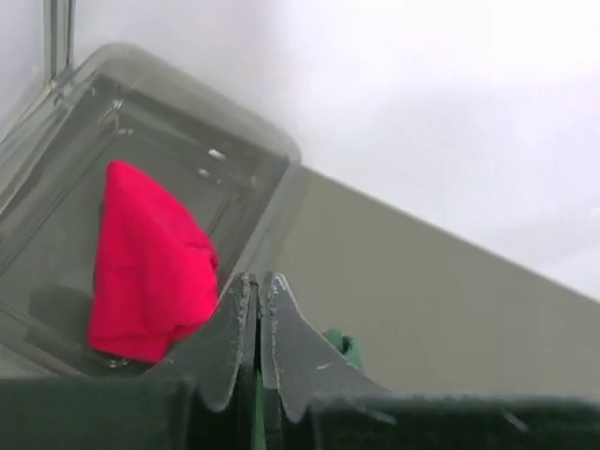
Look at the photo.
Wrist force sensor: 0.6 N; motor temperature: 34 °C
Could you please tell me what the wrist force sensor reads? 0.6 N
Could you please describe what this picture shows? A dark gripper is in front of a clear plastic bin with a bright red piece of fabric in it, on a grey-beige surface beside a white wall, with a bit of something green partly hidden behind the gripper.
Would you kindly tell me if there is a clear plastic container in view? Yes, there is.
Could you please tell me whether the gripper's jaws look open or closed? They look closed.
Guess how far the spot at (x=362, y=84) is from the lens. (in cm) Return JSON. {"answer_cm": 68.7}
